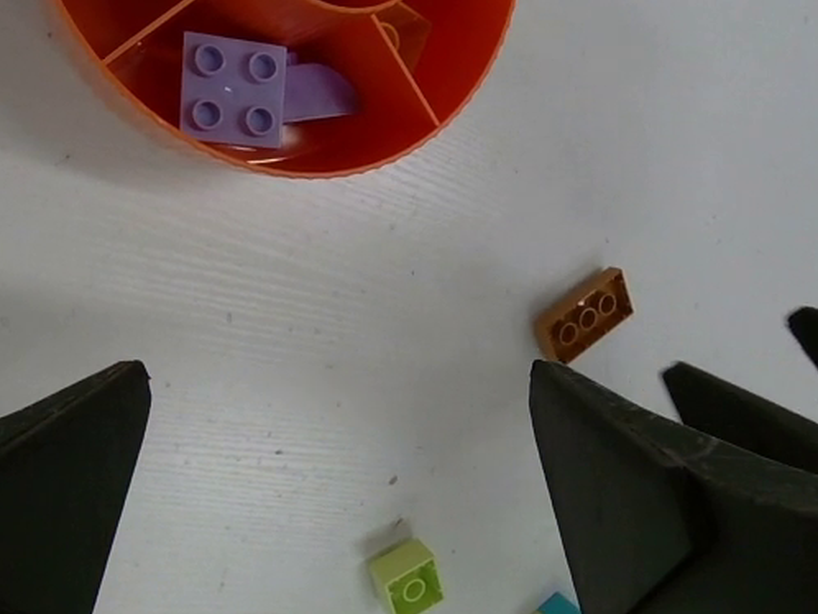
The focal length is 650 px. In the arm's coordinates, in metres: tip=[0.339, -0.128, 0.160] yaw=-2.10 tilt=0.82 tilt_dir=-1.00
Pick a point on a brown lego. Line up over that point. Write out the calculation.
Brown lego: at (597, 304)
Spot straight below the gripper: (197, 288)
Error right in the image ≈ 0.225 m
Error up in the image ≈ -0.025 m
Image right, in the arm's axes = (cos(yaw), sin(yaw)) = (cos(-2.10), sin(-2.10)) = (-0.505, -0.863)
Image up, in the arm's axes = (-sin(yaw), cos(yaw)) = (0.863, -0.505)
Move = error right × image right + error up × image up = 0.225 × (-0.505, -0.863) + (-0.025) × (0.863, -0.505) = (-0.135, -0.182) m
New position = tip + move = (0.339, -0.128) + (-0.135, -0.182) = (0.204, -0.310) m
Distance to move = √((-0.135)² + (-0.182)²) = 0.227 m
Already lined up (within 0.02 m)? 0.227 ≥ 0.02, so no
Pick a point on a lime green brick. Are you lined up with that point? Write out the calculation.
Lime green brick: at (404, 573)
Spot straight below the gripper: (197, 288)
Error right in the image ≈ 0.096 m
Error up in the image ≈ -0.156 m
Image right, in the arm's axes = (cos(yaw), sin(yaw)) = (cos(-2.10), sin(-2.10)) = (-0.505, -0.863)
Image up, in the arm's axes = (-sin(yaw), cos(yaw)) = (0.863, -0.505)
Move = error right × image right + error up × image up = 0.096 × (-0.505, -0.863) + (-0.156) × (0.863, -0.505) = (-0.183, -0.004) m
New position = tip + move = (0.339, -0.128) + (-0.183, -0.004) = (0.156, -0.132) m
Distance to move = √((-0.183)² + (-0.004)²) = 0.183 m
Lined up (within 0.02 m)? 0.183 ≥ 0.02, so no
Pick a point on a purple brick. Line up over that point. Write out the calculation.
Purple brick: at (232, 94)
Spot straight below the gripper: (197, 288)
Error right in the image ≈ -0.003 m
Error up in the image ≈ 0.071 m
Image right, in the arm's axes = (cos(yaw), sin(yaw)) = (cos(-2.10), sin(-2.10)) = (-0.505, -0.863)
Image up, in the arm's axes = (-sin(yaw), cos(yaw)) = (0.863, -0.505)
Move = error right × image right + error up × image up = -0.003 × (-0.505, -0.863) + 0.071 × (0.863, -0.505) = (0.063, -0.033) m
New position = tip + move = (0.339, -0.128) + (0.063, -0.033) = (0.402, -0.161) m
Distance to move = √(0.063² + (-0.033)²) = 0.071 m
Already lined up (within 0.02 m)? 0.071 ≥ 0.02, so no
